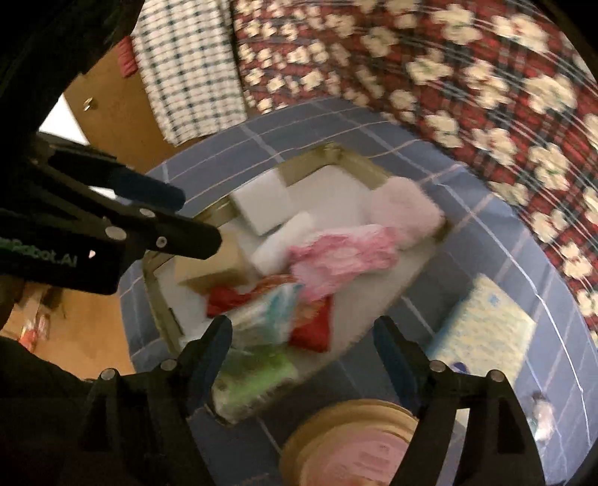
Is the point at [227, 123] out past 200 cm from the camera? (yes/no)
No
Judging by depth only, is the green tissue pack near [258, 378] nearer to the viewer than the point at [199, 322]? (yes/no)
Yes
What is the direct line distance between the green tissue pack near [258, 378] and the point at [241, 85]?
99.0 cm
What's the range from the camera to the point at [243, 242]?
25.9 cm
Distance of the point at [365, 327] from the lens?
20.1 cm
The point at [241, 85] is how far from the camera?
71.7 cm
